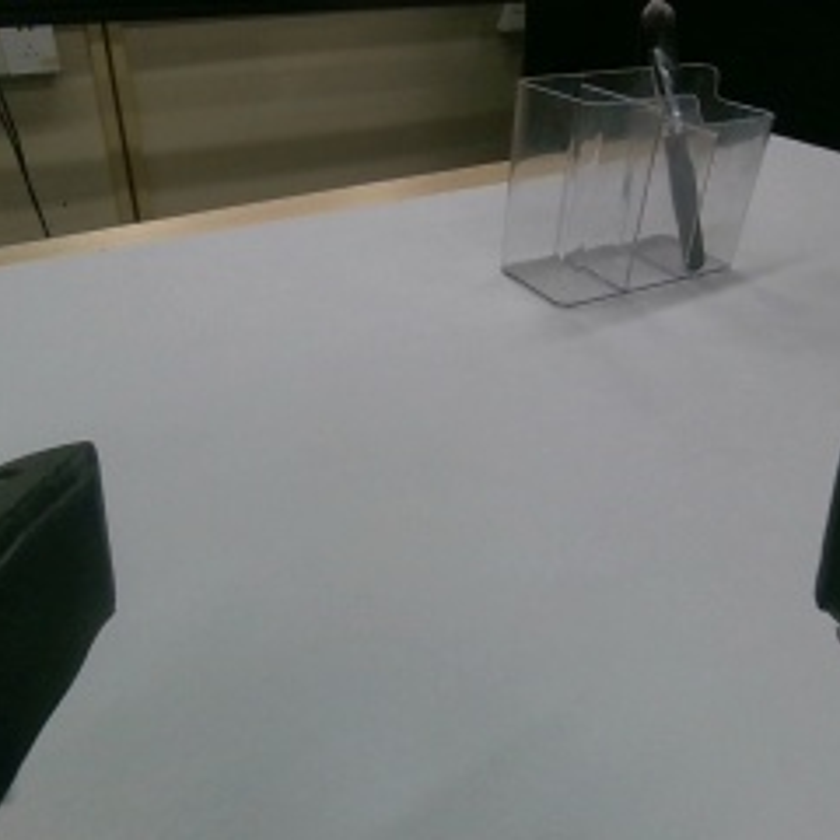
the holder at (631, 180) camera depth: 36 centimeters
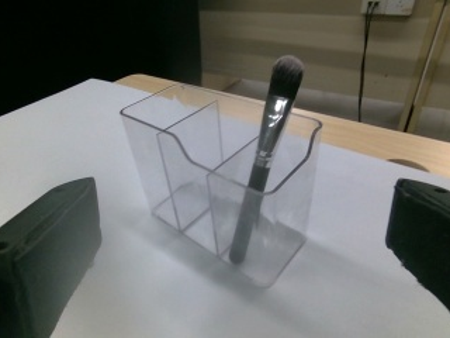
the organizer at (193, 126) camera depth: 22 centimeters
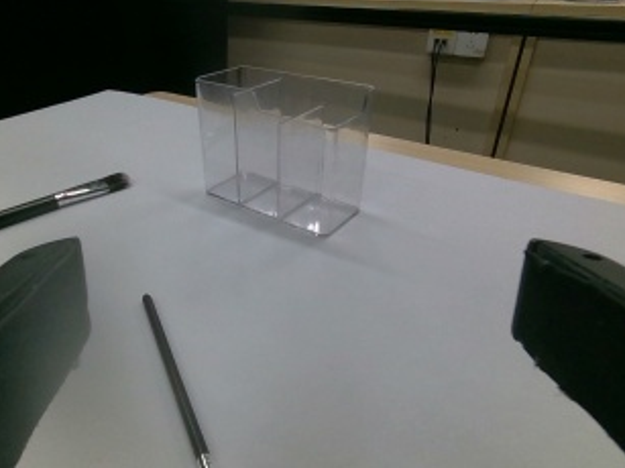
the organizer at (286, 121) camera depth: 30 centimeters
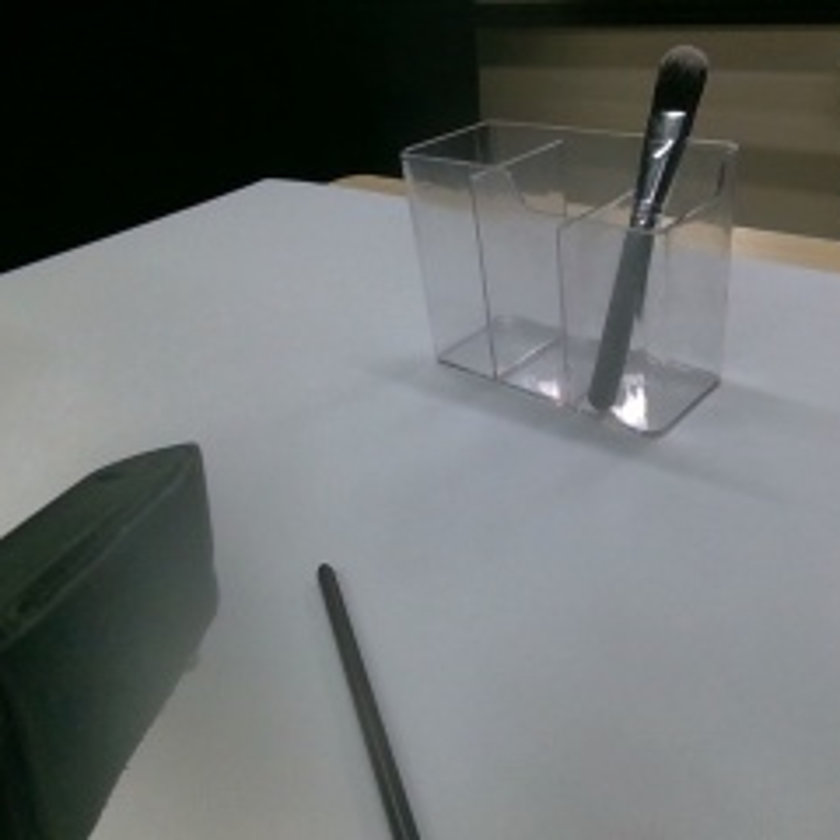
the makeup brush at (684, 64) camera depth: 29 centimeters
